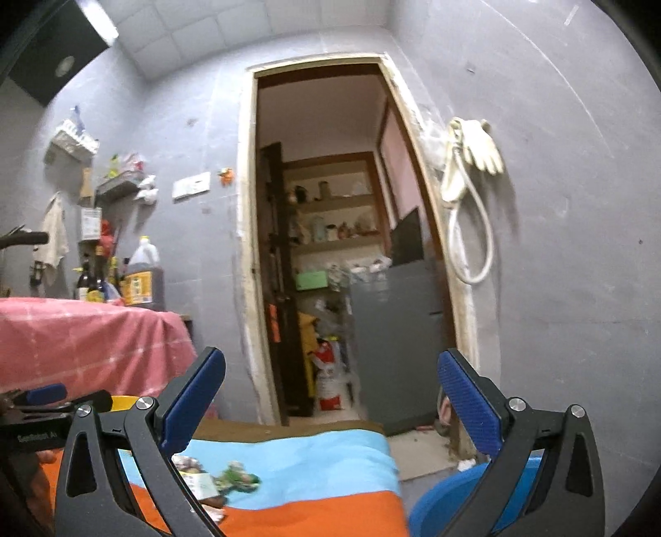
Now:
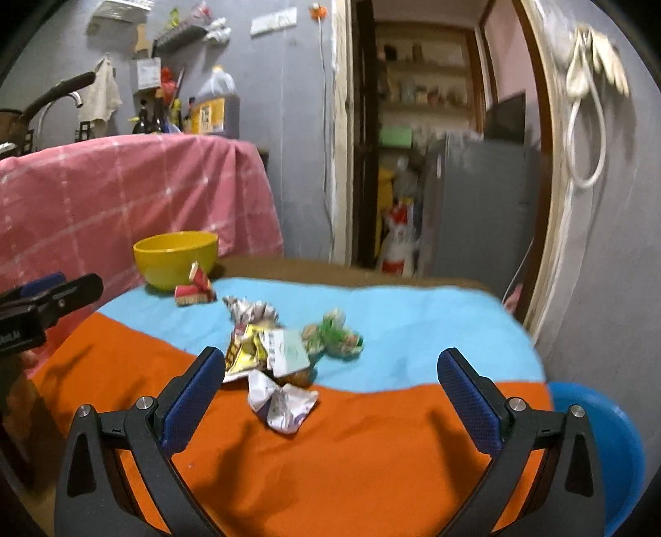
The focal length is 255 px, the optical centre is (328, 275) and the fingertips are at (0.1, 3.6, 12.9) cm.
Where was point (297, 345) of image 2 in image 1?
[209, 483]
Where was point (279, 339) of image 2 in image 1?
[197, 479]
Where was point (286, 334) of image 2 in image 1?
[202, 476]
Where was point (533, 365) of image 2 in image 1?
[383, 482]
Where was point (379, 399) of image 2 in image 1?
[267, 512]
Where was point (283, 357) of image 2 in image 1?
[200, 490]
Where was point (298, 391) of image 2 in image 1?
[212, 509]
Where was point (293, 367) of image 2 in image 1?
[207, 495]
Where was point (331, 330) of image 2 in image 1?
[232, 474]
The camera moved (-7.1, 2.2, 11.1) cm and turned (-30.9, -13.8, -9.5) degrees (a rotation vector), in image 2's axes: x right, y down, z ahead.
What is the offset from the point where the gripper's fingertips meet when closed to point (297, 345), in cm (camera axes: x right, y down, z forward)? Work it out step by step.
In image 1: (209, 483)
Lens distortion: too large to triangulate
Depth by eye ~ 18.1 cm
Right of the camera ~ -2.3 cm
Down from the camera ~ 5.1 cm
Offset = (right, down, depth) - fingertips = (-2.3, 5.1, 18.1) - (0.1, 3.6, 12.9) = (-2.4, 1.5, 5.2) cm
Would the fingertips close on that exact spot? no
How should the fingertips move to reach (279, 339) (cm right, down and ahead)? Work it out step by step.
In image 1: (197, 479)
Lens distortion: too large to triangulate
Depth by eye ~ 17.2 cm
Right of the camera ~ -3.4 cm
Down from the camera ~ 4.5 cm
Offset = (right, down, depth) - fingertips = (-3.4, 4.5, 17.2) - (0.1, 3.6, 12.9) = (-3.5, 0.9, 4.3) cm
Would the fingertips close on that exact spot? no
